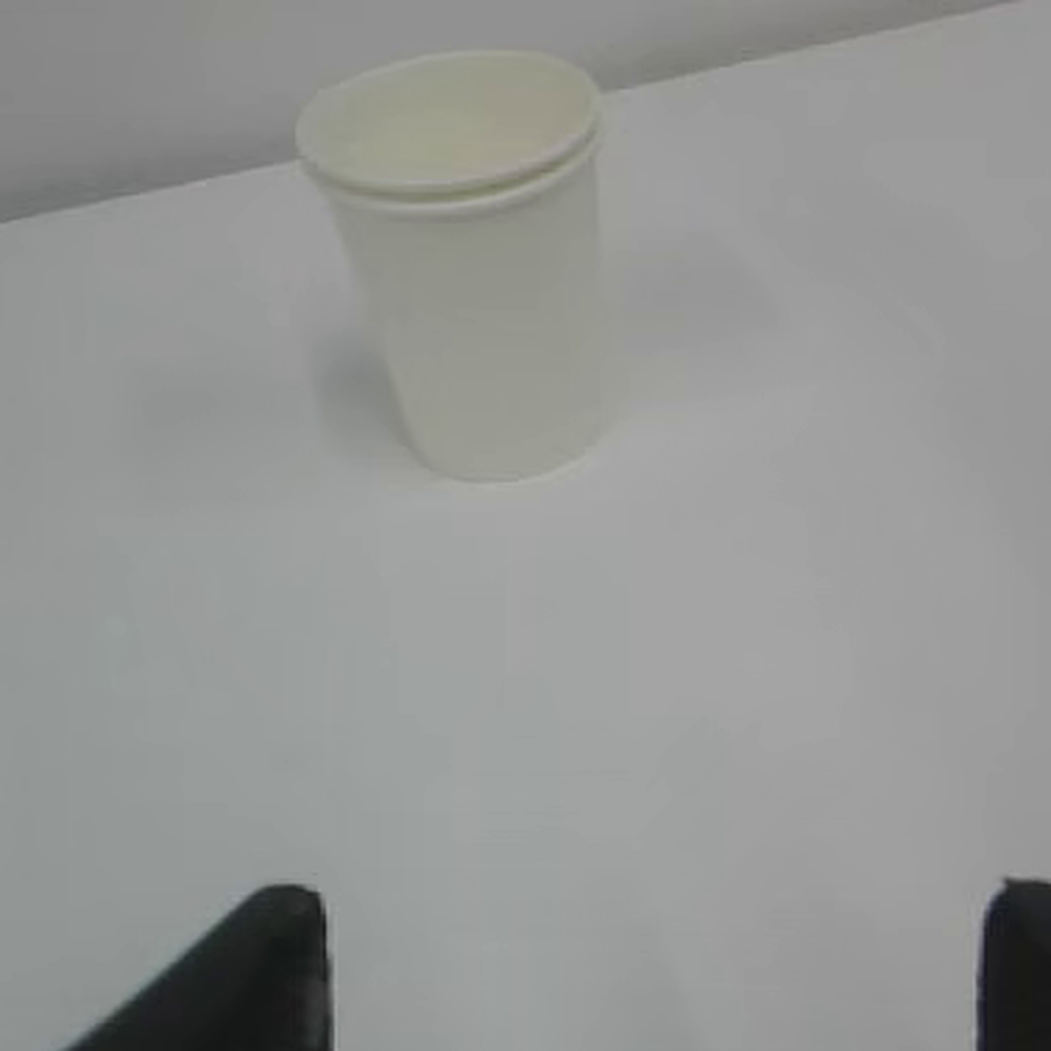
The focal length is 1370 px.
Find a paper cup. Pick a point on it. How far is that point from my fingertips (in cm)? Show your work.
Where the fingertips would meet: pixel (656, 984), depth ≈ 12.0 cm
Paper cup: pixel (441, 140), depth ≈ 35.3 cm
Forward = object depth - fingertip depth = 35.3 - 12.0 = 23.3 cm
Right of the fingertips ≈ -5.1 cm
Down from the fingertips ≈ -15.6 cm
Distance = √(forward² + right² + down²) = √(23.3² + (-5.1)² + (-15.6)²) = 28.5 cm
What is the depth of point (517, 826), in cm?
27.3
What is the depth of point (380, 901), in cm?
26.3
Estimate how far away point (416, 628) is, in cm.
32.0
